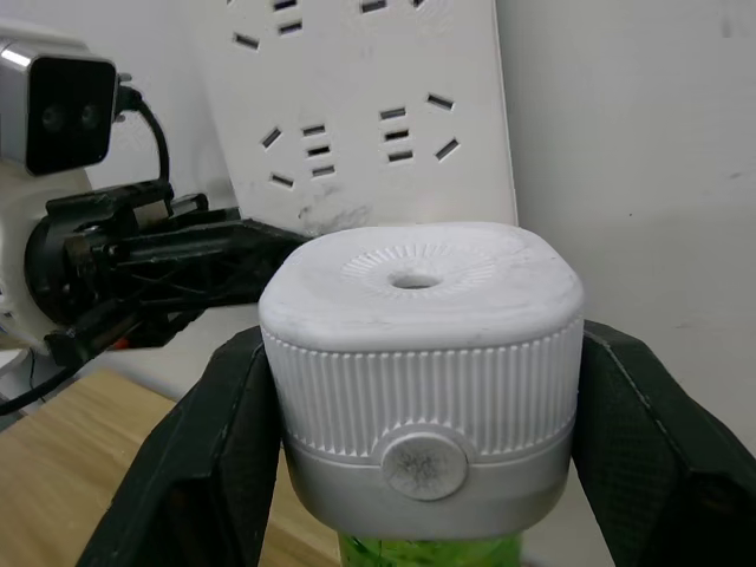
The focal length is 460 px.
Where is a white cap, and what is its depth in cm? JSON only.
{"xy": [423, 343], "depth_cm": 6.5}
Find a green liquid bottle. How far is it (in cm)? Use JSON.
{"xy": [423, 549], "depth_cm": 8.0}
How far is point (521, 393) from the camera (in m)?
0.07
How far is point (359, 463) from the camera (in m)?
0.07
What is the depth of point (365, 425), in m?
0.07
